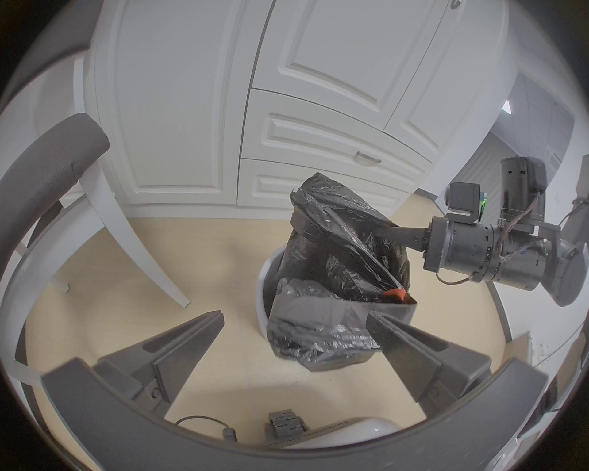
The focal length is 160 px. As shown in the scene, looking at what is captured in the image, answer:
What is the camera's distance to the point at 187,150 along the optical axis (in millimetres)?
338

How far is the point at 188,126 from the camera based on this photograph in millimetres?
291

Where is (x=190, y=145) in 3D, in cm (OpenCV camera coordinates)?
(-26.7, -23.2, 32.9)

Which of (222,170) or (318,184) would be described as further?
(222,170)

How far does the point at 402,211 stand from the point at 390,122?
95.4cm

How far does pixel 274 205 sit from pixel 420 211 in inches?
59.05

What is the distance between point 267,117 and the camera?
326 mm

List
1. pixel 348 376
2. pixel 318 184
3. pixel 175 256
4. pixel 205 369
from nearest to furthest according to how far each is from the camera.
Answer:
pixel 318 184
pixel 205 369
pixel 348 376
pixel 175 256

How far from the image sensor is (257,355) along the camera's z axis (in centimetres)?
34.7

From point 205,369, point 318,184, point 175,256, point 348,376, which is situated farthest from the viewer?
point 175,256

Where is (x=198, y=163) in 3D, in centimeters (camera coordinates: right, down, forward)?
(-26.7, -20.0, 37.7)

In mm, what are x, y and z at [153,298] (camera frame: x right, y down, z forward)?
(-401, 178, 342)

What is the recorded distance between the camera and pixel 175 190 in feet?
1.384

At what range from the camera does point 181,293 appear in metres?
0.319

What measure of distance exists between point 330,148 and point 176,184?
1.575 feet

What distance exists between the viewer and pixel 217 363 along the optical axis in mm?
303

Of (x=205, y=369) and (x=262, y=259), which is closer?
(x=205, y=369)

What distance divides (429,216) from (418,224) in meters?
0.457

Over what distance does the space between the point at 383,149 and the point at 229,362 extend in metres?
0.775

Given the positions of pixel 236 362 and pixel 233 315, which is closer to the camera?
pixel 236 362

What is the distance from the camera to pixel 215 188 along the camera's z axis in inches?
18.03

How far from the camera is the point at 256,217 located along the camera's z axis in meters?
0.616

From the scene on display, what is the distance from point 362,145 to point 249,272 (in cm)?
53.8
